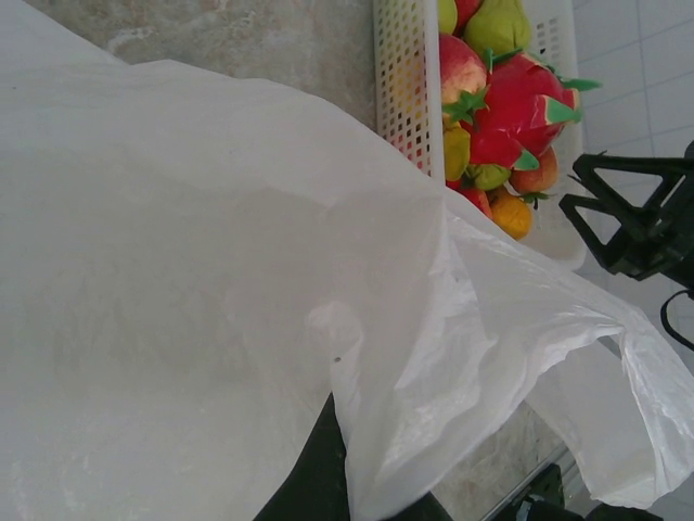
[request] distance camera the plastic bag at (217, 271)
Answer in millimeters. Just the number.
[reply] 288
[request] Figure out the depth difference between the spot at pixel (574, 176) and the closer spot at pixel (329, 85)
Answer in millimeters. Just the number.
[reply] 78
[request] Let me know the depth of the spot at pixel (168, 36). Answer in millimeters. Just the number.
[reply] 299
[request] From the viewpoint of this shot, is the spot at pixel (407, 41) under 600mm away? (yes/no)
[reply] Yes.
[request] The spot at pixel (305, 188) is less than 690mm from camera, true? (yes/no)
[reply] Yes.
[request] Depth of the spot at pixel (658, 50) from the viewer, in millimeters? Just the number.
[reply] 620
[request] How far away does the spot at pixel (570, 495) sit from the point where this was shot, in millimeters? Just the number.
[reply] 633
